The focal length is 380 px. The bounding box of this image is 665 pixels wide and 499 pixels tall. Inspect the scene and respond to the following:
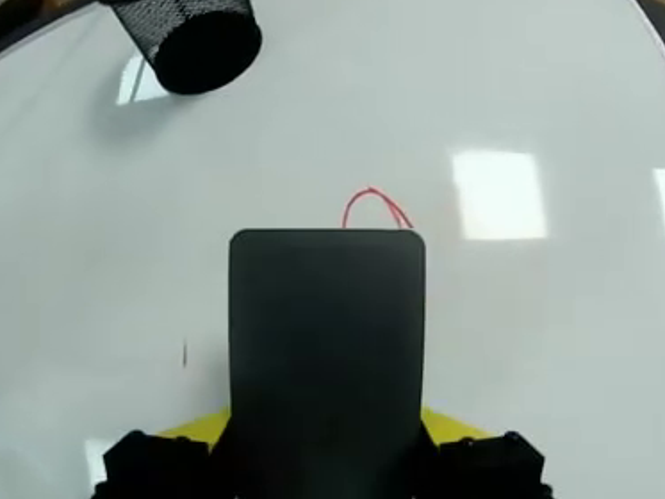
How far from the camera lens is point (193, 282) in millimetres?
199

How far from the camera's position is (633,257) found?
0.622 feet

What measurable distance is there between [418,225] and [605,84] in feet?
0.697

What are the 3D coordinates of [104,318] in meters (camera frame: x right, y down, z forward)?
(-0.139, 0.040, 0.196)

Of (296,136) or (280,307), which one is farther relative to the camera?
(296,136)

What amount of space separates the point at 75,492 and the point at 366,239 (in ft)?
0.840

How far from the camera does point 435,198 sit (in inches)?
8.01

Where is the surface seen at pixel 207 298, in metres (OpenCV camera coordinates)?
(-0.068, 0.026, 0.196)

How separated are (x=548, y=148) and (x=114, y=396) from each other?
31.1cm

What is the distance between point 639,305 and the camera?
0.182 meters

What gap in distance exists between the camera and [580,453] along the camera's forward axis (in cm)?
16.5

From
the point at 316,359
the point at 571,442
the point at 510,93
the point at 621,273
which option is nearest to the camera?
the point at 316,359

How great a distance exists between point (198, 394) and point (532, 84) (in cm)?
29.3

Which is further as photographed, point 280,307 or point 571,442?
point 571,442

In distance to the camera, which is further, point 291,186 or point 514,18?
point 514,18

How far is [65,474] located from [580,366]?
1.110ft

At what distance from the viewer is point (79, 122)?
0.232m

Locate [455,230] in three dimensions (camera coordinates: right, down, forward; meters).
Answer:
(0.068, -0.011, 0.199)

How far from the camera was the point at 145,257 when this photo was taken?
8.01 inches

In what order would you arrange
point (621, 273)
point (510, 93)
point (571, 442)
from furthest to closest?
point (510, 93) → point (621, 273) → point (571, 442)

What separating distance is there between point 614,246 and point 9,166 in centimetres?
46.5

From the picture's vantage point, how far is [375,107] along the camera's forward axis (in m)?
0.219

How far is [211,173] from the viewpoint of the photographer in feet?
0.701
